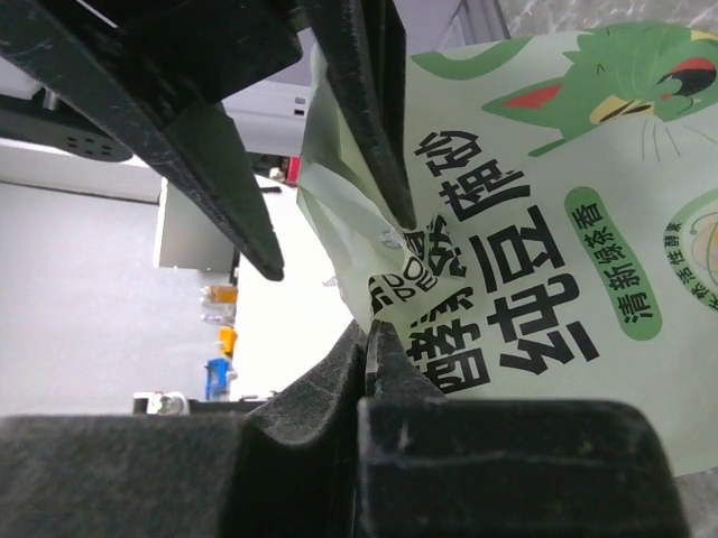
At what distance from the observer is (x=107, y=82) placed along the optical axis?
0.430ft

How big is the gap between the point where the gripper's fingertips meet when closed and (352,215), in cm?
3.5

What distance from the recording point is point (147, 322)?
9.492ft

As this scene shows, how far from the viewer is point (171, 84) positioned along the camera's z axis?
0.523 ft

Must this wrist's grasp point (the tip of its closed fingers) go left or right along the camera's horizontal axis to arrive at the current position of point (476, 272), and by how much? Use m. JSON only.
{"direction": "right", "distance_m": 0.032}

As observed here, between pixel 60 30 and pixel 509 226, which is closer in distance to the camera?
pixel 60 30

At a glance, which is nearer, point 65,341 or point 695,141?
point 695,141

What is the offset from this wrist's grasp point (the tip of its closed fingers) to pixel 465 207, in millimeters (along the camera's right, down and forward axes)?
(31, -39, 15)

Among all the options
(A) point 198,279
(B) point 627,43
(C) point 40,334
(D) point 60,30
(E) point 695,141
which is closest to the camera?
(D) point 60,30

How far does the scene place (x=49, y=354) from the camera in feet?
8.804

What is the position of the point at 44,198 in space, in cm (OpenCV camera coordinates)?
(-196.3, -43.9, 316.8)

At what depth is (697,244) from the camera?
0.424 ft

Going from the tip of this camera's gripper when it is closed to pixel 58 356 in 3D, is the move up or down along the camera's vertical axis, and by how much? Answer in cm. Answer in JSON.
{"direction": "down", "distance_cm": 44.9}

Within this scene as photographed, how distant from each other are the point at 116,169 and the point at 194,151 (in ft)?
11.319

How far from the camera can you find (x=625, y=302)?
13.0cm

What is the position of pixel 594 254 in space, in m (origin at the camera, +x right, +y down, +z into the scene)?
(0.070, -0.004, 0.140)

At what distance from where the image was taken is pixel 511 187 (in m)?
0.161

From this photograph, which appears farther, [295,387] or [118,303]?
[118,303]

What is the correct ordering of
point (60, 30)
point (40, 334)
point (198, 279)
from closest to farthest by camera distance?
point (60, 30) < point (40, 334) < point (198, 279)

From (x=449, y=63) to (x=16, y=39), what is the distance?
14.7 cm

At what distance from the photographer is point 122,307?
9.526ft

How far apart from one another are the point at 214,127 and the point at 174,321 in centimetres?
295.3

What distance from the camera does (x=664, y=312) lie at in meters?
0.126

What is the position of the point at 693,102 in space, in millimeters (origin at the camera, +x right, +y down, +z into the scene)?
(110, -55, 151)

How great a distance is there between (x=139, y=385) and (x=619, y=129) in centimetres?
291.6

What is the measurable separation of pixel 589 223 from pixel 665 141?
0.122 ft

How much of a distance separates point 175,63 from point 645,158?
0.514 ft
